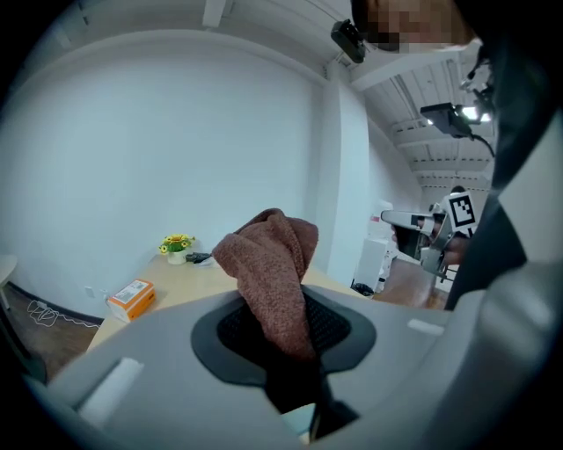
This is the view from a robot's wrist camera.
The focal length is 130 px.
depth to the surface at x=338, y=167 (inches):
42.6
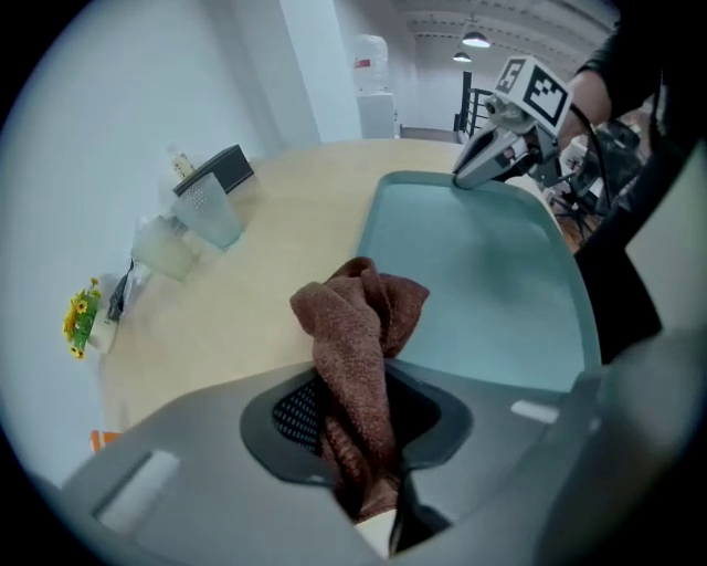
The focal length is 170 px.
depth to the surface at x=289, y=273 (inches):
6.7
